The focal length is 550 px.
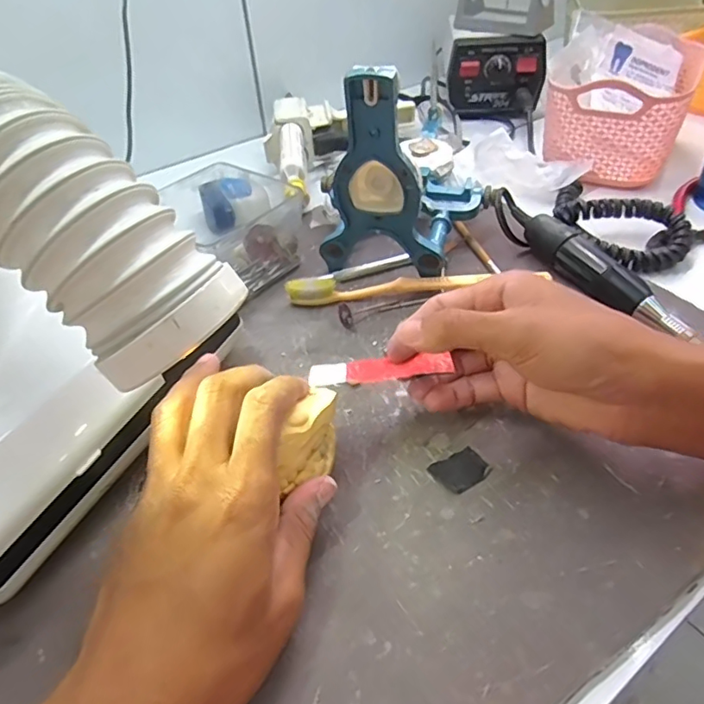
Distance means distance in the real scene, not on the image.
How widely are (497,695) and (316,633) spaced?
7.6 cm

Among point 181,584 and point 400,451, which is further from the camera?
point 400,451

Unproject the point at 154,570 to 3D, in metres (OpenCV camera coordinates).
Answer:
(-0.072, 0.080, 0.202)

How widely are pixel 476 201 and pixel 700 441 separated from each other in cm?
24.8

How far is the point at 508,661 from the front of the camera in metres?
0.223

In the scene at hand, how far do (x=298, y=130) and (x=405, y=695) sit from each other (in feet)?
1.567

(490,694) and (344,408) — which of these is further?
(344,408)

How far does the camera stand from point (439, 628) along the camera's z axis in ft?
0.766

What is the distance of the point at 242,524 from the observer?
0.688 ft

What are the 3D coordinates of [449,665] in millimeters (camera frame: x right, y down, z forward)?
(39, 127, 223)

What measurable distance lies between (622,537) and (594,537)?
13 millimetres

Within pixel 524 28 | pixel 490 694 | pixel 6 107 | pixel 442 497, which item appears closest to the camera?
pixel 6 107

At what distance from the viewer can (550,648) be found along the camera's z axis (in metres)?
0.226

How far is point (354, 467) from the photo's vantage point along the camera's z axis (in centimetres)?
29.4

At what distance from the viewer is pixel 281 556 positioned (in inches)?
9.12

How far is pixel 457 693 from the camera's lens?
0.707 feet

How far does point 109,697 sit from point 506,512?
18.3cm

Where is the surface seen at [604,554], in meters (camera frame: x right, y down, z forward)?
(0.116, 0.093, 0.253)

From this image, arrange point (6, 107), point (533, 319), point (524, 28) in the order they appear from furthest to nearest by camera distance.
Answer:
1. point (524, 28)
2. point (533, 319)
3. point (6, 107)

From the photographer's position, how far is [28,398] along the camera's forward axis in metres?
0.252

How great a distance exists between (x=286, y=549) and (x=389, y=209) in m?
0.237

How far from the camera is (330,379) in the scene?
0.938ft

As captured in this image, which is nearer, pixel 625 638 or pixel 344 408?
pixel 625 638
